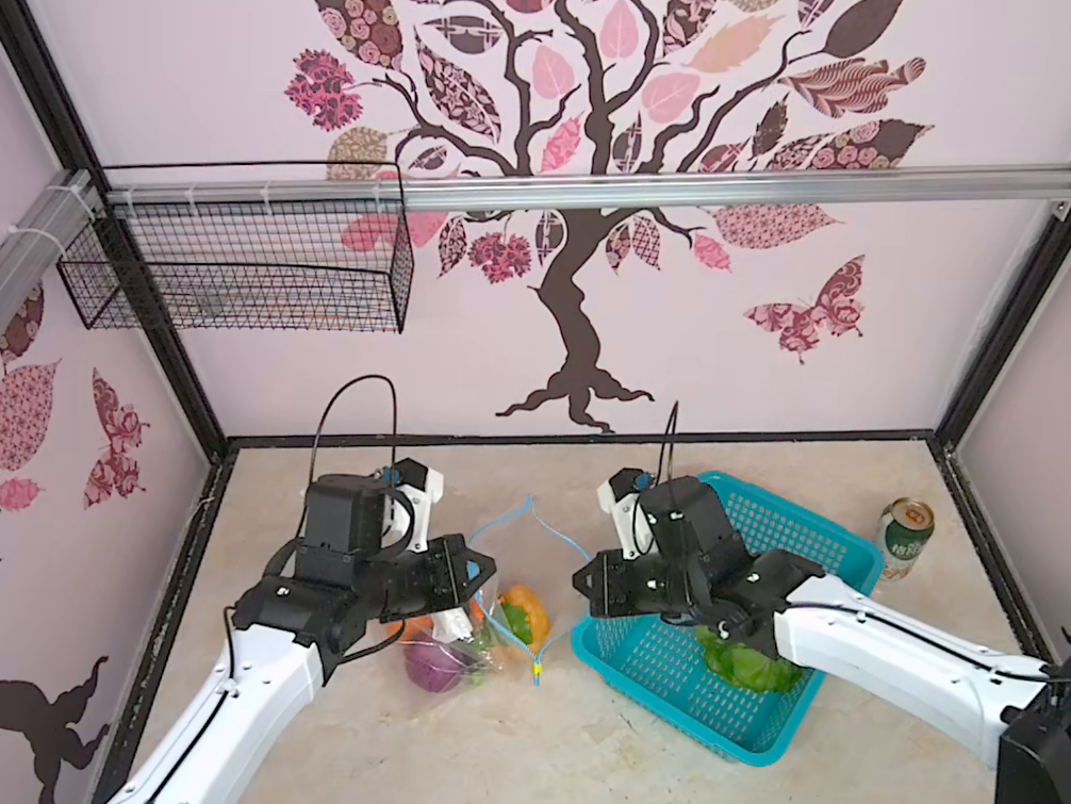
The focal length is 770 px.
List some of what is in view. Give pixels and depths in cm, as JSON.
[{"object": "green drink can", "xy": [905, 526], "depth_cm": 98.6}]
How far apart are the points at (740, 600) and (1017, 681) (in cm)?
19.8
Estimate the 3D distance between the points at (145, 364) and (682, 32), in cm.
82.2
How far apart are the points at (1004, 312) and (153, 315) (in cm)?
117.5
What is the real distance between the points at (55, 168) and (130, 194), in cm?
7.6
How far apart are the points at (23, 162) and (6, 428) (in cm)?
30.4
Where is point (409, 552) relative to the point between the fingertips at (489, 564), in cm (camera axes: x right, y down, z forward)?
-6.3, -1.9, -10.8
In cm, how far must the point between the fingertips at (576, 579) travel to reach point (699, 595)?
21.9
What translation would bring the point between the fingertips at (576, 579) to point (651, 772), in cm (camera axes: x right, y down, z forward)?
8.9, 23.0, 5.5
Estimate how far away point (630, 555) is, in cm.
76.4
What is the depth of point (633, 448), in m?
1.233
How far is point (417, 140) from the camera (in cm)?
91.1
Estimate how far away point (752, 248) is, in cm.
104.0
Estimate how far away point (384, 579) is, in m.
0.670
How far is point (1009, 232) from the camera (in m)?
1.040
